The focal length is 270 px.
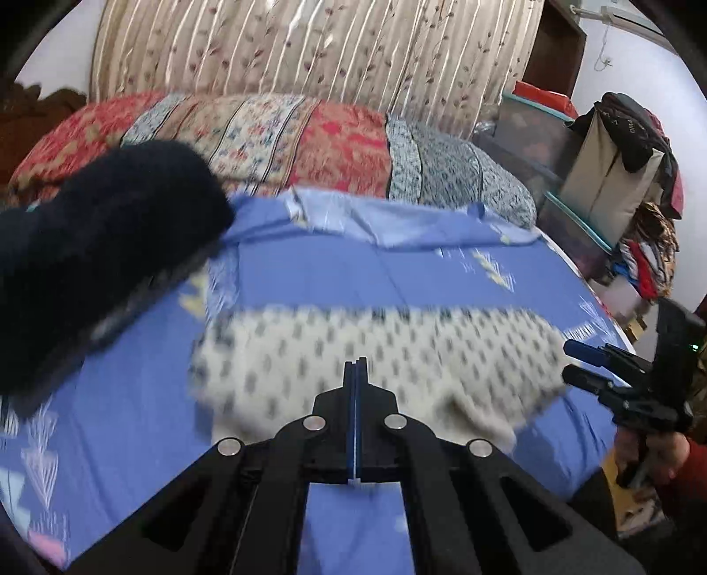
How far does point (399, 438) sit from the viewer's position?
0.071 metres

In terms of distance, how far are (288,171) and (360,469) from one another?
584 mm

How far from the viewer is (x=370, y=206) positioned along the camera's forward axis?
1.892 ft

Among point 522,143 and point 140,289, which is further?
point 522,143

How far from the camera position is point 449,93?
1.074 meters

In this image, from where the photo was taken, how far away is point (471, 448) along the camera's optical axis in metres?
0.063

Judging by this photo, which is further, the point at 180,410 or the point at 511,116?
the point at 511,116

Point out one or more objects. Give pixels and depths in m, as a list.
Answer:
- bed [332,274]: 0.451 m

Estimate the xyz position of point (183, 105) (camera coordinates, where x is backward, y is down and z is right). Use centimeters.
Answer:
(-45.3, -50.4, -43.9)

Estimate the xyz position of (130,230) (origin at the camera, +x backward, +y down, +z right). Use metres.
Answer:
(-0.254, -0.092, -0.290)

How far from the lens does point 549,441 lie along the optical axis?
0.285 m

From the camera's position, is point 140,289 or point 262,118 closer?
point 140,289

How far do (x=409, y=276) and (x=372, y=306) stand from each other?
0.122m

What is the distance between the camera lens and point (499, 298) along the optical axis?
50.4cm

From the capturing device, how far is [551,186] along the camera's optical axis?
2.833 feet

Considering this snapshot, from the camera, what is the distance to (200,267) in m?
0.392

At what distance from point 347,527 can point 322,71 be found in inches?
56.51
